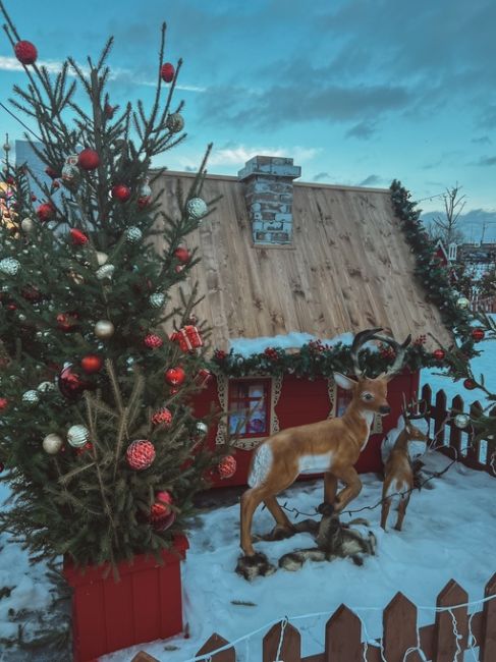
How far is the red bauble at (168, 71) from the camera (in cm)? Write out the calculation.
Opposite edges: (167, 62), (167, 83)
Actual size ≈ 16.8 cm
Size in the image = 83 - 62 = 21 px
Focal length ≈ 470 px
Distance = focal length · actual size / size in the image = 470 · 16.8 / 21 = 376.0 cm
